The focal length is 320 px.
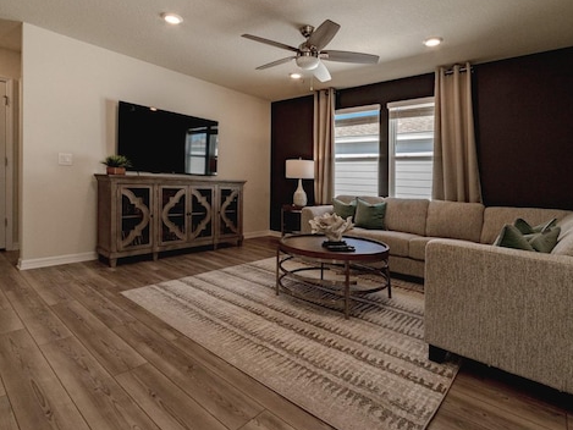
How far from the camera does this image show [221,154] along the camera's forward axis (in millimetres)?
4971

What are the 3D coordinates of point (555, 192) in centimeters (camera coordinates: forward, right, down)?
(337, 285, -24)

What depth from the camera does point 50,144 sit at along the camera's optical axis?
3.29 meters

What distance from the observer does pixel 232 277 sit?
313 centimetres

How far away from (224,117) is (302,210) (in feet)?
6.78

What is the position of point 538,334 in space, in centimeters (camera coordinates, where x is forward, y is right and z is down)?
(139, 109, 51)

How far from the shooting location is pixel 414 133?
4.22m

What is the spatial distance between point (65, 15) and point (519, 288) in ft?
13.2

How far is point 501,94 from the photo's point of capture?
142 inches

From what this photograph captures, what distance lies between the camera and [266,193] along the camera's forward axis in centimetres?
580

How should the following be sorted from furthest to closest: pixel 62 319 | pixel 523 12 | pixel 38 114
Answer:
pixel 38 114, pixel 523 12, pixel 62 319

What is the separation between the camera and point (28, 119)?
3.12 m

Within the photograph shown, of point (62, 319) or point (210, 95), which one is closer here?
point (62, 319)

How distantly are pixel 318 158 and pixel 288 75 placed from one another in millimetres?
1308

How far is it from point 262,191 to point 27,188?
3.35 m

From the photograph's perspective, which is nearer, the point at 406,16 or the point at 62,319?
the point at 62,319

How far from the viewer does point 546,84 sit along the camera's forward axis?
334 cm

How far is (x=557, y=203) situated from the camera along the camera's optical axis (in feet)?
11.0

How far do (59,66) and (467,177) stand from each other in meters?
4.70

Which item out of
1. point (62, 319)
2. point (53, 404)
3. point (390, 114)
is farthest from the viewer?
point (390, 114)

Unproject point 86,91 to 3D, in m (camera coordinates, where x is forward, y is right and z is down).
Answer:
(3.49, -2.26, -1.40)

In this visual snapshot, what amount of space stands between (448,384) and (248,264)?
245 centimetres
